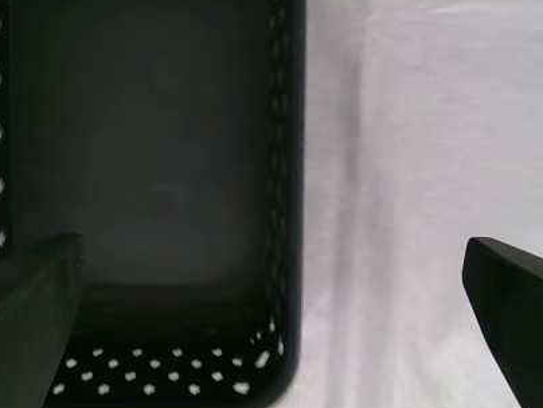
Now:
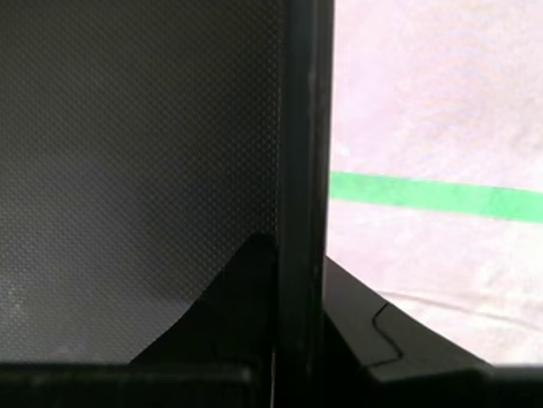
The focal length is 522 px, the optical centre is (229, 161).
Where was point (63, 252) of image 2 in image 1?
out of view
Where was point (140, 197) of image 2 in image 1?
out of view
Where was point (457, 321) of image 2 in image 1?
out of view
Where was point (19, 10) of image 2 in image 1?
out of view
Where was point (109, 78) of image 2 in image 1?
out of view
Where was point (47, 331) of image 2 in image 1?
out of view
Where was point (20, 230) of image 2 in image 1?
out of view
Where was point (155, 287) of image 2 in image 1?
out of view
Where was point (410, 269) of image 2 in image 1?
out of view
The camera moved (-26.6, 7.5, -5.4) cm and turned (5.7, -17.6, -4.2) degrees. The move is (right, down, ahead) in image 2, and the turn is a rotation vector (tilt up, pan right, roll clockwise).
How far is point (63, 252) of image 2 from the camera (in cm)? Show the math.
Same point in image 1: out of view, so can't triangulate
Depth ≈ 15.7 cm
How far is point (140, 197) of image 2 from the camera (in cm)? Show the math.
Same point in image 1: out of view, so can't triangulate
Depth ≈ 14.9 cm
